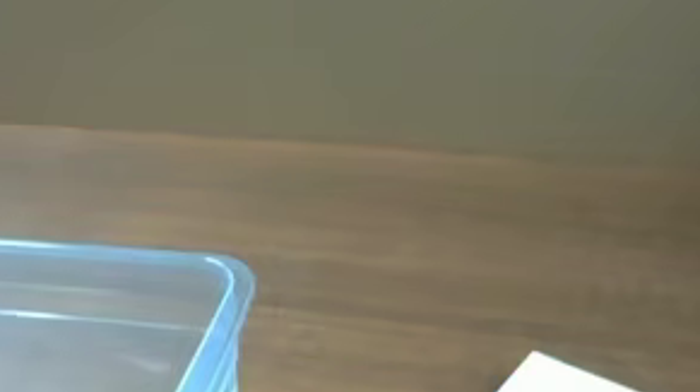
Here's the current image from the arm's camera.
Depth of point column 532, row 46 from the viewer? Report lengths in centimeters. Point column 532, row 46 sits about 58.3 cm away.
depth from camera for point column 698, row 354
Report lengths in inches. About 15.7 in from the camera.
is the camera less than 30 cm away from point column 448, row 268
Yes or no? No.
